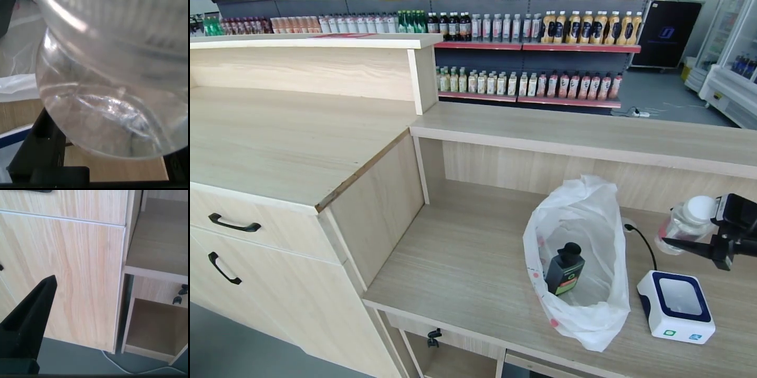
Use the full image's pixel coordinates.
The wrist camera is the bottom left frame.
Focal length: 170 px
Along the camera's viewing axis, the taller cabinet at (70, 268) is 55.2 cm out.
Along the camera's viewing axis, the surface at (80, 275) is 56.3 cm out.
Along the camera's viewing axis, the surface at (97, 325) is 77.8 cm out.
